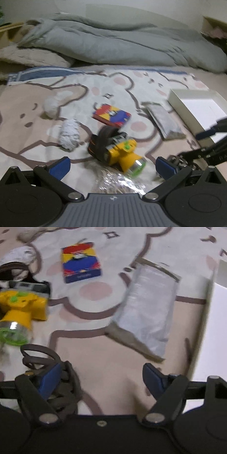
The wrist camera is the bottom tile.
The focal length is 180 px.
The depth of the yellow headlamp at (21,303) is 8.5 inches.
The depth of the silver pouch at (148,308) is 9.0 inches.
The depth of the colourful card box at (81,265) is 11.3 inches.
The depth of the white tray at (221,266) is 9.3 inches.
To fit around the colourful card box at (81,265), the fingers should spread 2.4 inches.
